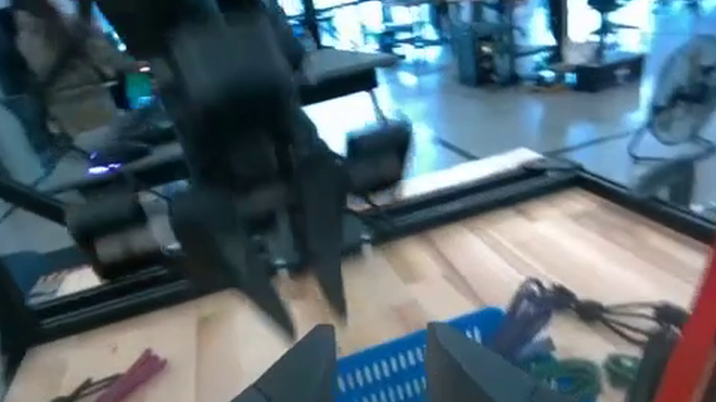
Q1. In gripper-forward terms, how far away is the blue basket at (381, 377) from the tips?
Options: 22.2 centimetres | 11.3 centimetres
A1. 22.2 centimetres

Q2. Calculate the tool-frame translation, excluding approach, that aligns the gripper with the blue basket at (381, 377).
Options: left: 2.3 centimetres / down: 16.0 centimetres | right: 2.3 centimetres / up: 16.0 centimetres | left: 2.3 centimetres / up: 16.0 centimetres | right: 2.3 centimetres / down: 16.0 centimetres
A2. right: 2.3 centimetres / down: 16.0 centimetres

